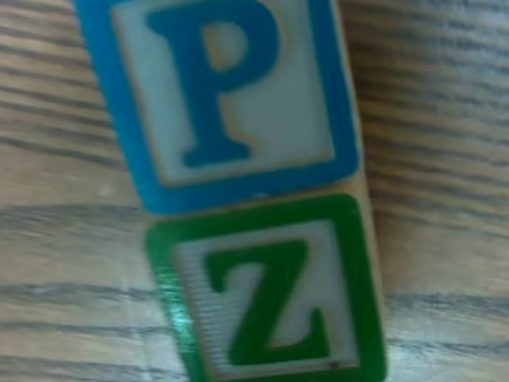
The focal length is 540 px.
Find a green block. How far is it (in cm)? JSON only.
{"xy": [262, 267], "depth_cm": 7.4}
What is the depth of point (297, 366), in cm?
7.9
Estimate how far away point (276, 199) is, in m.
0.070
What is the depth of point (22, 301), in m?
0.119
